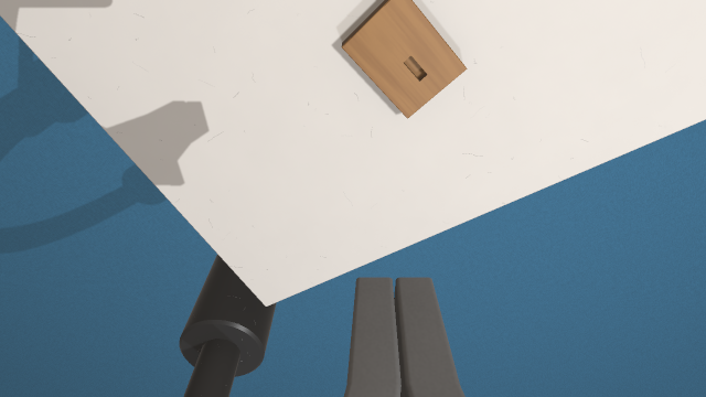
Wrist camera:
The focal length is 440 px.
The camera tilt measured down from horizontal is 59 degrees.
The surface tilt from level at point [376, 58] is 0 degrees.
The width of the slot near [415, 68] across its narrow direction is 0.7 centimetres.
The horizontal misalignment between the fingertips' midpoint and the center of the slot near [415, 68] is 3.0 centimetres.
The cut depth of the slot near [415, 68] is 0.7 centimetres.
